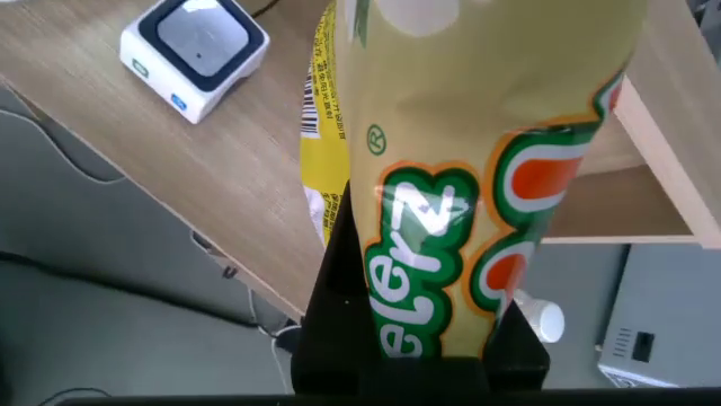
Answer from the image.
1. What's nearer the camera in this picture, the surface at [677, 371] or the surface at [152, 62]?
The surface at [152, 62].
2. How far from the camera would you say the surface at [682, 365] is?
128.2 cm.
3. For this image, determine the depth of the surface at [192, 274].
103.2 cm.
4. Along the viewing direction, how far away is the surface at [135, 115]?
37.3 cm.
